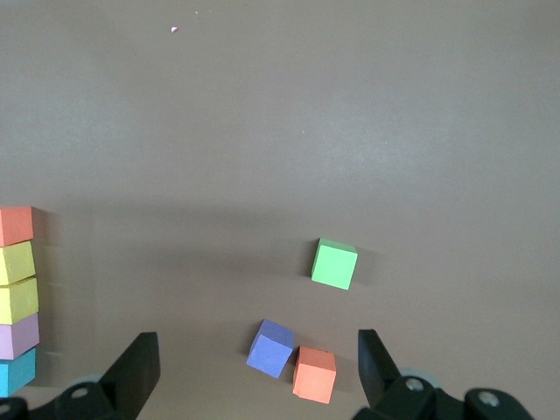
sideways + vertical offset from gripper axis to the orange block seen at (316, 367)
Right: 2.8 inches; down: 9.5 inches.
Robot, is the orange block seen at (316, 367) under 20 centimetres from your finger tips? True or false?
False.
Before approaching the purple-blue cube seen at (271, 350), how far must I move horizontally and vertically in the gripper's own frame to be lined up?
Left: 0.1 inches; down: 8.2 inches.
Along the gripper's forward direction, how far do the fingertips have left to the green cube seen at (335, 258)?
~14.1 inches.
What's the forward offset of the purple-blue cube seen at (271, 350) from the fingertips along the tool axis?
~14.3 inches.
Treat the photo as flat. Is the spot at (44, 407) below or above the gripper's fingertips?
Below.
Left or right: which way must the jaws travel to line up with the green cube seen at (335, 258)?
Right.
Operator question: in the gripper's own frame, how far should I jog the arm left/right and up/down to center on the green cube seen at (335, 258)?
Right: 3.8 inches; down: 2.2 inches.
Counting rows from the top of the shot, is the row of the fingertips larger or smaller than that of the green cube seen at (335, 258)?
Larger.
